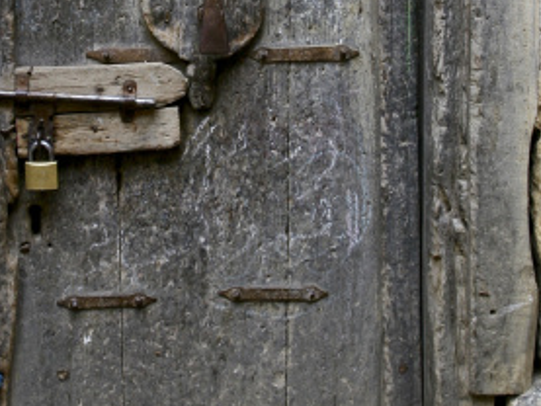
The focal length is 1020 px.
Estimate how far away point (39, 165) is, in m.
1.870
